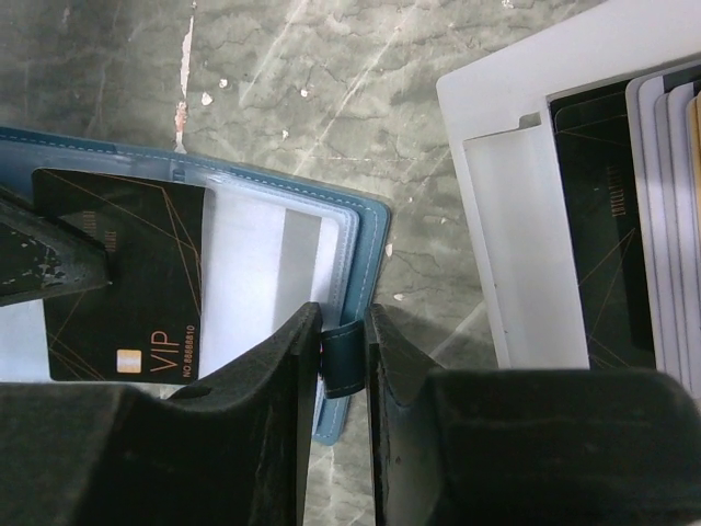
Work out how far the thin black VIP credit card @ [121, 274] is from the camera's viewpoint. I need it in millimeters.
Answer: 156 mm
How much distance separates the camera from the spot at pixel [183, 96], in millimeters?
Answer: 149 mm
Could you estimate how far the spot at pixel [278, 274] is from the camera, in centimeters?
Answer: 15.3 cm
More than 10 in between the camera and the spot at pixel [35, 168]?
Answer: no
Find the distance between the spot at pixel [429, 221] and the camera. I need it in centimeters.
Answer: 14.2 cm
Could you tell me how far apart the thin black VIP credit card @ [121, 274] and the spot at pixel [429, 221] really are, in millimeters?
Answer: 113 mm
